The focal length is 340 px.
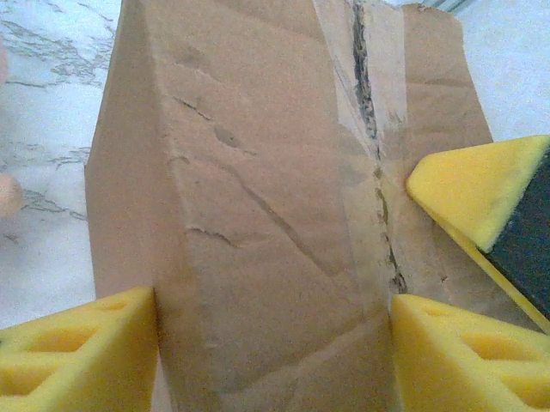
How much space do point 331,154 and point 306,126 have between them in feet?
0.036

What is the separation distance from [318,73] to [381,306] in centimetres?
7.1

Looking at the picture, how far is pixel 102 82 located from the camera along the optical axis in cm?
22.1

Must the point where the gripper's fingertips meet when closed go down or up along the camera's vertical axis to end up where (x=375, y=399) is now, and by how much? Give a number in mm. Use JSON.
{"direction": "down", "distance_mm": 20}

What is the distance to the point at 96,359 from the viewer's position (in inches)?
2.41

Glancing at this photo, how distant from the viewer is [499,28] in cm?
45.9

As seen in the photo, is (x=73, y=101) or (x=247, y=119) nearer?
(x=247, y=119)

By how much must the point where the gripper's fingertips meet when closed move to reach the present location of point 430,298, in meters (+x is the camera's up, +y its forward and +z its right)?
(0.000, 0.010, 0.048)

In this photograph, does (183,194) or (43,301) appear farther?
(43,301)

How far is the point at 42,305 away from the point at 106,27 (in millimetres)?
186

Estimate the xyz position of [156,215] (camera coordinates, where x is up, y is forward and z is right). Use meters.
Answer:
(-0.003, 0.082, -0.028)

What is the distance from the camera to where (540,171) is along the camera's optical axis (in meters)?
0.083

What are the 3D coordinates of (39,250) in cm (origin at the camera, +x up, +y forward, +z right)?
(-2.4, 17.7, -12.5)

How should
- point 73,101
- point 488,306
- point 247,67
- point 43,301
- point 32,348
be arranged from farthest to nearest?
point 73,101, point 43,301, point 488,306, point 247,67, point 32,348

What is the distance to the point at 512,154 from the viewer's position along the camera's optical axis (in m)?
0.087

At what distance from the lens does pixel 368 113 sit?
0.111 m

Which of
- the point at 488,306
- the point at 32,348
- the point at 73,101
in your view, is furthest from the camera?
the point at 73,101

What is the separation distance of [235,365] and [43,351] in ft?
0.128

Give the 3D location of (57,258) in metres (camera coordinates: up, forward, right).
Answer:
(-0.029, 0.181, -0.118)

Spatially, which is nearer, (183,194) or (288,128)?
(183,194)

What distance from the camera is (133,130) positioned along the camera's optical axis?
9.1 cm

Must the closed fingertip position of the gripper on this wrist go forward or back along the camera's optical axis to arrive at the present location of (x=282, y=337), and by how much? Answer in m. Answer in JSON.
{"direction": "back", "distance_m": 0.020}

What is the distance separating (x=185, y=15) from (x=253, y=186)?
4.3 centimetres

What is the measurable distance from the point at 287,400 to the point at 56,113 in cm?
20.9

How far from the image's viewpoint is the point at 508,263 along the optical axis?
0.082m

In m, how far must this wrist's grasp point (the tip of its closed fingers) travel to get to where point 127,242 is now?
0.056

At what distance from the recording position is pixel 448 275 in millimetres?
111
